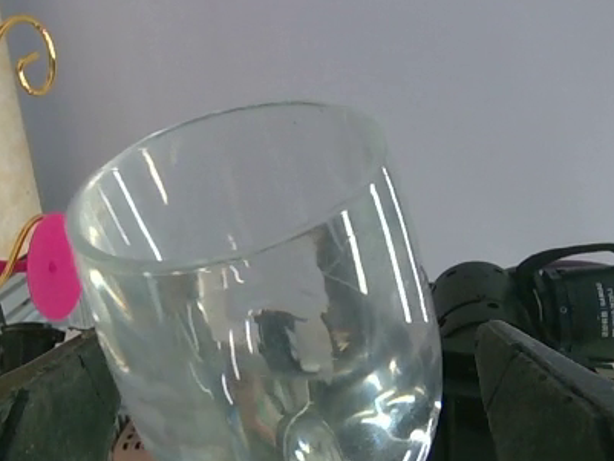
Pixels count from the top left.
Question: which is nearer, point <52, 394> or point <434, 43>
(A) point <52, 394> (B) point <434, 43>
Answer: A

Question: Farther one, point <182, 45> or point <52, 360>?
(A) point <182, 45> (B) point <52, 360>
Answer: A

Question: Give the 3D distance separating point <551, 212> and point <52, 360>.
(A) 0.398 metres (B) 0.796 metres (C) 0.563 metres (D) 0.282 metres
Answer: B

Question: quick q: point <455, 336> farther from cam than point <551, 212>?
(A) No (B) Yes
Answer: A

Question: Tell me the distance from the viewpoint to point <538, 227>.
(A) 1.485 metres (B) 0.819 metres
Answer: B

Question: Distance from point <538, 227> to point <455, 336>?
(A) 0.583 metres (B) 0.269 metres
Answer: A

